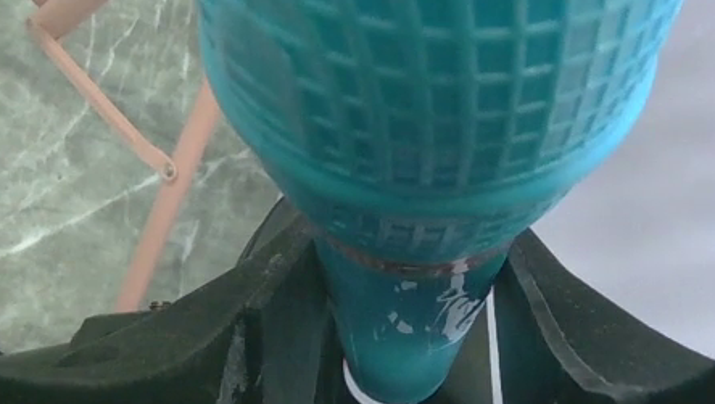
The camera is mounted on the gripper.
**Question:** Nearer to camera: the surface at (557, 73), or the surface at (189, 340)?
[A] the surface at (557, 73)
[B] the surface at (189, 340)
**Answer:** A

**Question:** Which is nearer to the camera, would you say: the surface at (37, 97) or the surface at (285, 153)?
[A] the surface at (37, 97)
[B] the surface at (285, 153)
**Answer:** B

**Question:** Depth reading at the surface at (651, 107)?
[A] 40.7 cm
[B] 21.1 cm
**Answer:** A

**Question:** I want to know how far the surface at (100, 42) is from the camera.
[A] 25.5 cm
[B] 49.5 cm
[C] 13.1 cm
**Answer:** B

